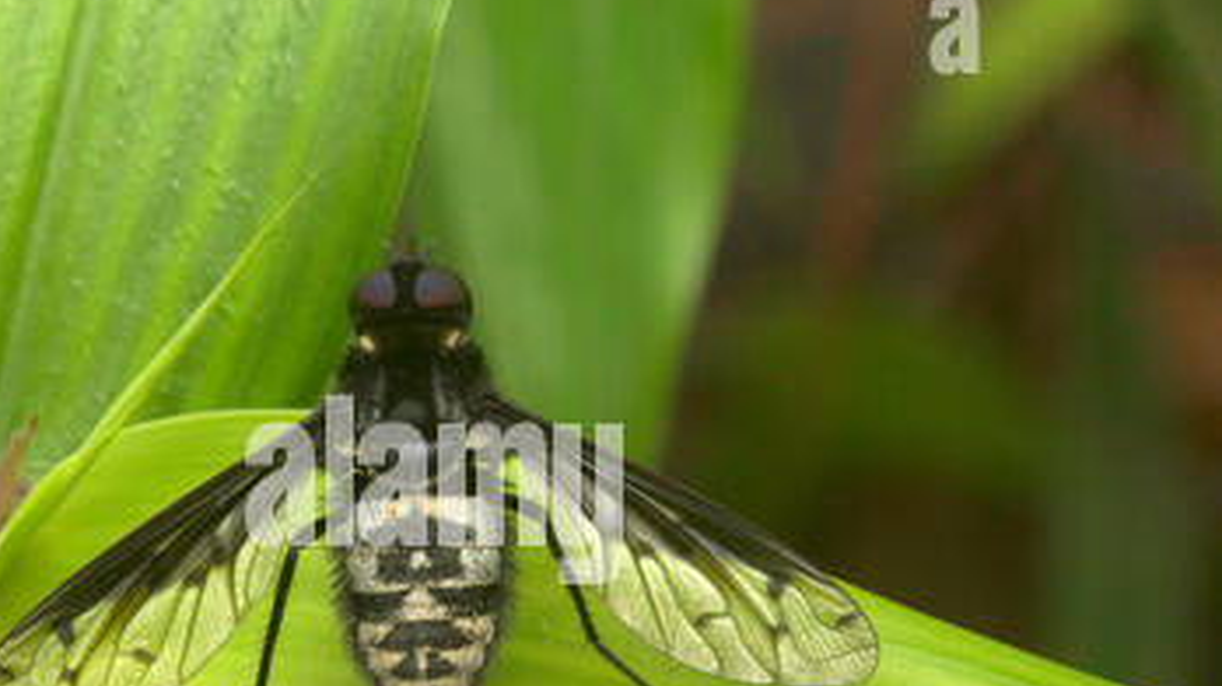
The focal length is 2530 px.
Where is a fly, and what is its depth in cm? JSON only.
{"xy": [421, 551], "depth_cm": 7.4}
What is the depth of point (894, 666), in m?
0.068
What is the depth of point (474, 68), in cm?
9.8
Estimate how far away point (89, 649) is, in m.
0.068
